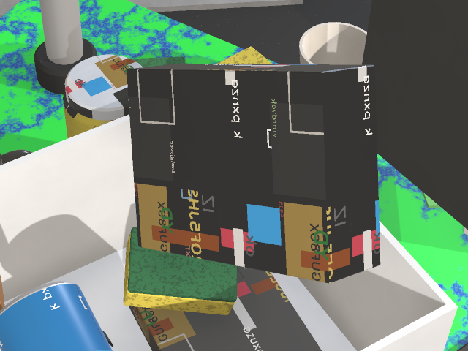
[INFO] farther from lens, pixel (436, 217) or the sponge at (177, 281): Pixel (436, 217)
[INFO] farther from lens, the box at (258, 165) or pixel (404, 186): Pixel (404, 186)
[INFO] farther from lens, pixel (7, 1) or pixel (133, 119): Pixel (7, 1)
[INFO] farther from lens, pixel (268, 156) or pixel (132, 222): Pixel (132, 222)
